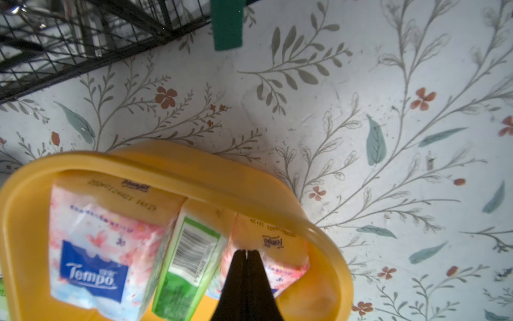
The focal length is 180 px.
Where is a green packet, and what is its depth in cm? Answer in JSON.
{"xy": [198, 243], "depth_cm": 9.0}
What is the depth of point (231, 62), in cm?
11.7
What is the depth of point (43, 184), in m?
0.076
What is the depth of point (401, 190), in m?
0.140
